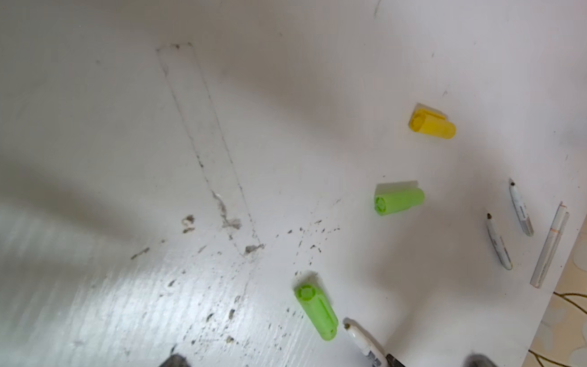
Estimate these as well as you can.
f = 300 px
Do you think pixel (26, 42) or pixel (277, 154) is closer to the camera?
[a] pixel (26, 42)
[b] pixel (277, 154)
a
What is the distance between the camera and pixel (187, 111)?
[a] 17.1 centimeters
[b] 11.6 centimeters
b
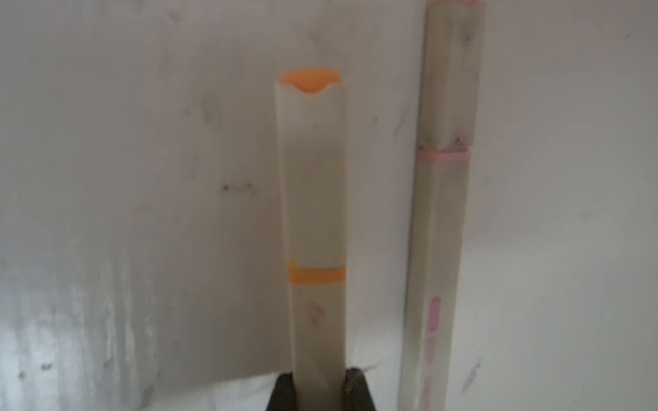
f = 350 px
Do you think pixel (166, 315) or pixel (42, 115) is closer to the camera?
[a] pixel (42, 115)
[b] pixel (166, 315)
a
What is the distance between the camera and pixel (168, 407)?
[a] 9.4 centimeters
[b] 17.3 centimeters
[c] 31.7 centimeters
a
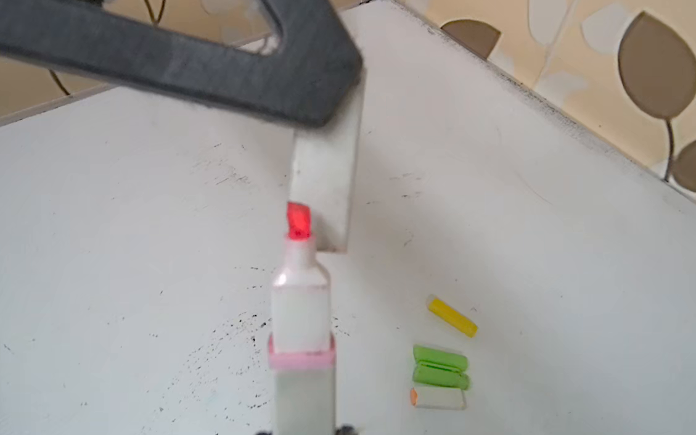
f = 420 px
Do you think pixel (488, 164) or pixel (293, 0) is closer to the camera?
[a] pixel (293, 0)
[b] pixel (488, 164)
a
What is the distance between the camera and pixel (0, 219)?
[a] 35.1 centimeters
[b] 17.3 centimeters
a
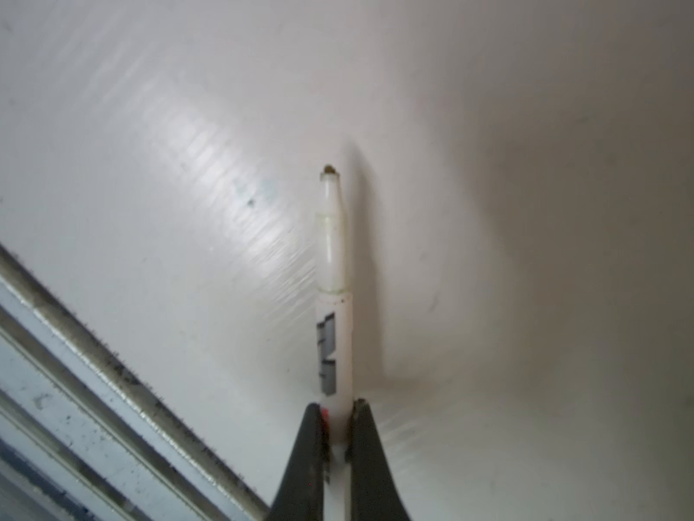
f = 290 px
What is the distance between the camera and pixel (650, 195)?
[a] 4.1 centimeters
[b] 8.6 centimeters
b
